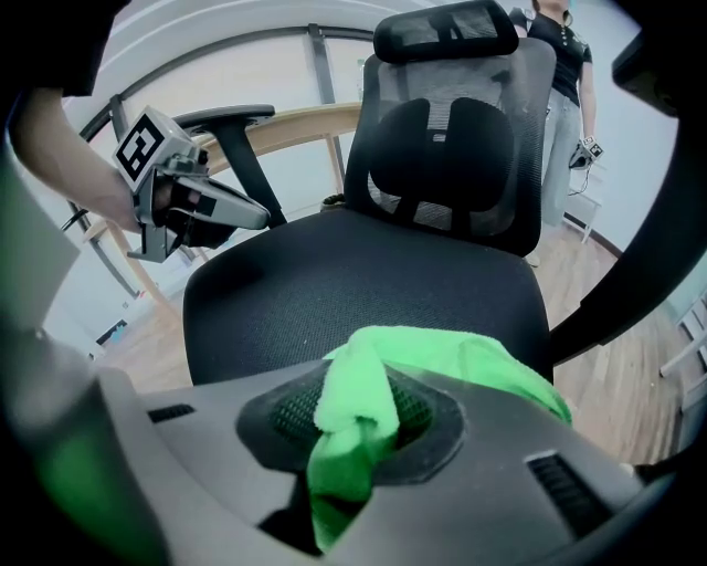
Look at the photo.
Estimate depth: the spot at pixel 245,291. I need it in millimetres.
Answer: 207 mm
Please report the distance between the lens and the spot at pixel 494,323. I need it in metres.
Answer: 0.129 m
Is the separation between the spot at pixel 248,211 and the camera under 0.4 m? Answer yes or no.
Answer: yes
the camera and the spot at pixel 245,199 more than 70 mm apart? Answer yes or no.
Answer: yes
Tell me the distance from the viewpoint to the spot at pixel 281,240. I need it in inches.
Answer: 12.1 in
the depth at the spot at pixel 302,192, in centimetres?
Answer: 145.0 cm
